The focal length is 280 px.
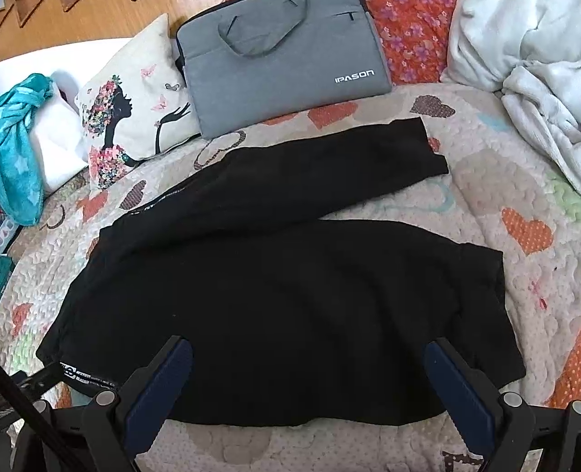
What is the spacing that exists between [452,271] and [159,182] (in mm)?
496

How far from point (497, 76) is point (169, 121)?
625mm

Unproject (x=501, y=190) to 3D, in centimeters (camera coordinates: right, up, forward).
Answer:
(20.7, 5.0, 21.9)

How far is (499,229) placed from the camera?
0.625 ft

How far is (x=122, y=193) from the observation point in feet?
1.730

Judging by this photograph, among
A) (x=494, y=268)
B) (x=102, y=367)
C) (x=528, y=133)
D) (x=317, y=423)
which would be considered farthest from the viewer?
(x=528, y=133)

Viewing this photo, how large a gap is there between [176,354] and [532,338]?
202mm

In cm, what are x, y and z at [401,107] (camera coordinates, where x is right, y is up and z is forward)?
(16.6, 20.2, 37.8)

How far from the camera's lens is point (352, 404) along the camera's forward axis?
135mm

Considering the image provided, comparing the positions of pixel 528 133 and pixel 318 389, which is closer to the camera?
pixel 318 389

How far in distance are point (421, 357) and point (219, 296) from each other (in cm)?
15.9

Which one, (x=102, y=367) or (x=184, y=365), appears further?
(x=102, y=367)

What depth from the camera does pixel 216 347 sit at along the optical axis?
193mm

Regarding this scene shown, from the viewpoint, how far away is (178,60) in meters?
0.500

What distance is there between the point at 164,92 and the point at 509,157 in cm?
61.6

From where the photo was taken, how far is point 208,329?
205mm

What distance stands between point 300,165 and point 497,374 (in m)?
0.278

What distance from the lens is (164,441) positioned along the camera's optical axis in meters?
0.156

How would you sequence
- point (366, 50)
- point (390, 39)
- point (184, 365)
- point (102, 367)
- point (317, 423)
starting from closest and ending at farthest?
point (184, 365)
point (317, 423)
point (102, 367)
point (366, 50)
point (390, 39)

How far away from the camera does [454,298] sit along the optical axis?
159 millimetres

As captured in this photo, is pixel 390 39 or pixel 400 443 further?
pixel 390 39

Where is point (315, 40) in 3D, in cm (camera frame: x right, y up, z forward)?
(3.8, 35.7, 41.9)

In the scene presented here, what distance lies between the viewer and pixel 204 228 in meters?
0.254
